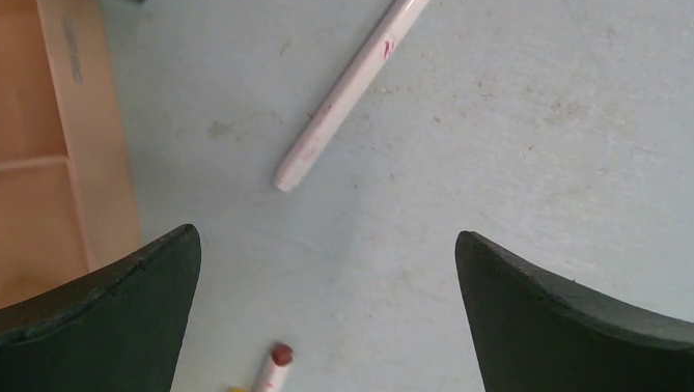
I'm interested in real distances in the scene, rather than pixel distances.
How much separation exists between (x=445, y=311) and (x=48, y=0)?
24.6 centimetres

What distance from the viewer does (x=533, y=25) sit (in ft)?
0.676

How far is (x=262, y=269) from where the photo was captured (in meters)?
0.250

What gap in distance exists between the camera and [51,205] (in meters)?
0.232

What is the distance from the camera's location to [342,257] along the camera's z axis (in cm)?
24.2

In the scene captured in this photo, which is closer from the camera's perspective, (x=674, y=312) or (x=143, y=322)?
(x=143, y=322)

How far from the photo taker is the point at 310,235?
0.793ft

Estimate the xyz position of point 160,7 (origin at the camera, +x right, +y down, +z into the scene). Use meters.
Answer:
(-0.098, -0.099, 0.227)

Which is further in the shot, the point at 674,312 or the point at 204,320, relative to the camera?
the point at 204,320

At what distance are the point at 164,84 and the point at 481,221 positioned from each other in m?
0.182

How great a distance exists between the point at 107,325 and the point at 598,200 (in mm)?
215

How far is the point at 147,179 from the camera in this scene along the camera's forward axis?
0.248 meters

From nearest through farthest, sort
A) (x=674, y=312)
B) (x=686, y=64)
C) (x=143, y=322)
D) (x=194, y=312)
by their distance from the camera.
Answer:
(x=143, y=322), (x=686, y=64), (x=674, y=312), (x=194, y=312)

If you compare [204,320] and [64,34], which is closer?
[64,34]

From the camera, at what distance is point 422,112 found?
220 millimetres

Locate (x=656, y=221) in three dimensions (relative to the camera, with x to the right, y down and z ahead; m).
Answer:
(0.147, 0.012, 0.217)

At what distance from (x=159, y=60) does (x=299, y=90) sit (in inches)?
3.10

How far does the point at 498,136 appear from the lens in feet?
0.716

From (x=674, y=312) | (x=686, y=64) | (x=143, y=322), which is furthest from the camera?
(x=674, y=312)

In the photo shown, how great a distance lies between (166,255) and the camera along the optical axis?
119 millimetres

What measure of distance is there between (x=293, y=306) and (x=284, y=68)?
13.0 cm

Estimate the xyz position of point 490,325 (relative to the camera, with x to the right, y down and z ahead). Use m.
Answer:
(0.038, 0.034, 0.120)

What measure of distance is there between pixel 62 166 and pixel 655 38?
0.952ft
